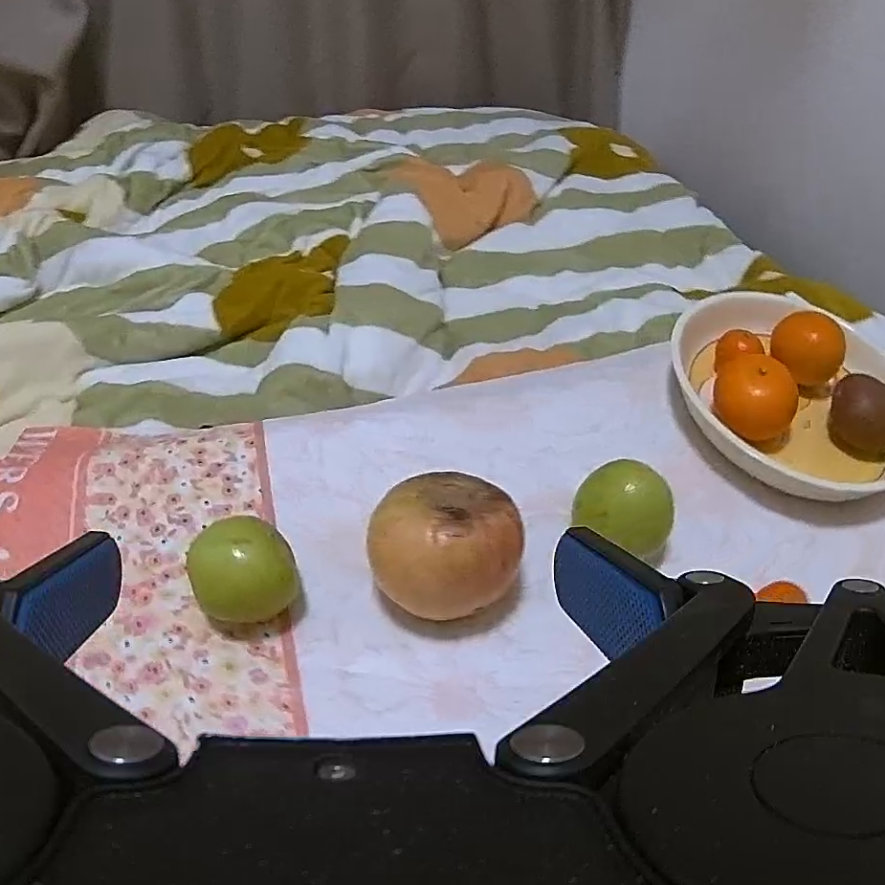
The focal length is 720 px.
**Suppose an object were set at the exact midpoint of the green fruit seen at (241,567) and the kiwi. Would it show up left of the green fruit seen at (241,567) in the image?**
no

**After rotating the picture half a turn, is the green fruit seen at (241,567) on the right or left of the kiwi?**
right

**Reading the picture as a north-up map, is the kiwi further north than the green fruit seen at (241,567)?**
yes

